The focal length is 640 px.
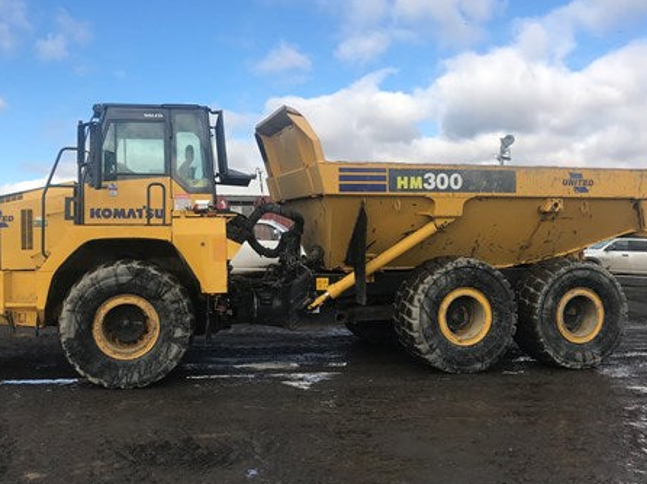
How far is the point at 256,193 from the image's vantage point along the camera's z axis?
415 inches

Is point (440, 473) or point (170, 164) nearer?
point (440, 473)

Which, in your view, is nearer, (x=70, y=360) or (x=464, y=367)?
(x=70, y=360)

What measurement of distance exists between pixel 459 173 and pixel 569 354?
97.0 inches

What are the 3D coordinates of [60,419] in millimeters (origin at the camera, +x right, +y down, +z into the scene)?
(-2196, 1482, 5214)

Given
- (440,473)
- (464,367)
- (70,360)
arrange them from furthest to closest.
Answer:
(464,367) → (70,360) → (440,473)

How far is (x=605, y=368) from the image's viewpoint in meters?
7.70

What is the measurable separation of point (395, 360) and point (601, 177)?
133 inches

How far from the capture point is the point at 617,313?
7675 millimetres

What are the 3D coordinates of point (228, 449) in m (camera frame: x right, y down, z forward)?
(-0.69, 1.51, 4.58)

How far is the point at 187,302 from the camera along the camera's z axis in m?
6.25

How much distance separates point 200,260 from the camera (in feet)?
20.7

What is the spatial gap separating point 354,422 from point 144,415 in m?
1.80

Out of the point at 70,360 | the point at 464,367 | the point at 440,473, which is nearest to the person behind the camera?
the point at 440,473

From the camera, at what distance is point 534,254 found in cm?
831

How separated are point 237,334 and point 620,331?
545 cm

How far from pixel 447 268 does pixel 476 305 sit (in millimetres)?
576

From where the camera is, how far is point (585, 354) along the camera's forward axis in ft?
24.7

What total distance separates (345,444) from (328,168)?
326 cm

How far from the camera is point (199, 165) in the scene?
654 centimetres

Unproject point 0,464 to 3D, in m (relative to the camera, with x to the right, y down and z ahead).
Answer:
(-2.18, 1.50, 4.20)

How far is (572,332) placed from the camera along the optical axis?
25.4ft

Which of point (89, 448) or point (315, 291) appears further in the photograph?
point (315, 291)
